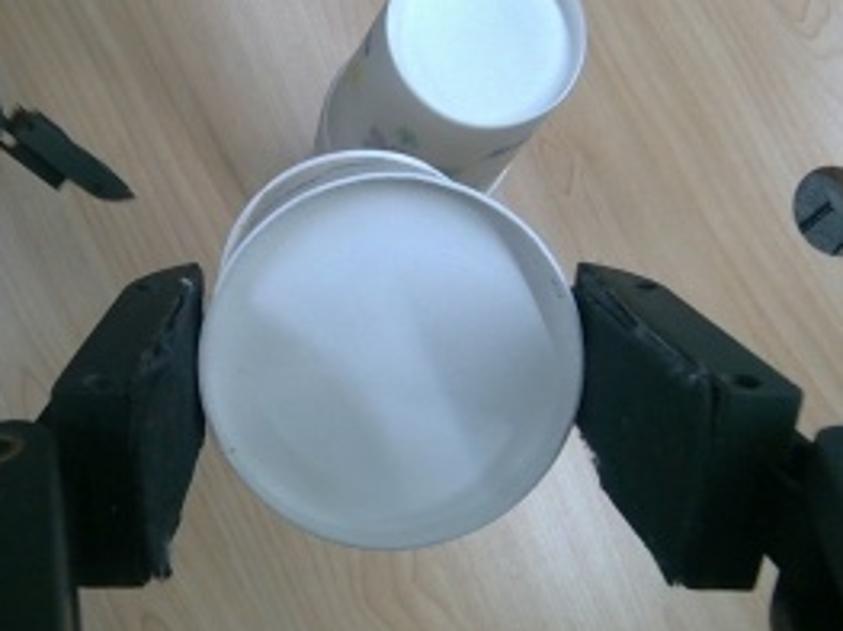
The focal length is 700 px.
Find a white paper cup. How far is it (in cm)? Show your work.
Pixel: (459, 72)
Edges: (380, 20), (540, 121)
Apparent size = √((540 - 380)² + (121 - 20)²) = 189 px
Actual size ≈ 4.9 cm
Depth = focal length × actual size / apparent size = 700 × 4.9 / 189 = 18.1 cm
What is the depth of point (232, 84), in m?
0.354
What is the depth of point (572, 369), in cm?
9.2
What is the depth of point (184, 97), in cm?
35.2
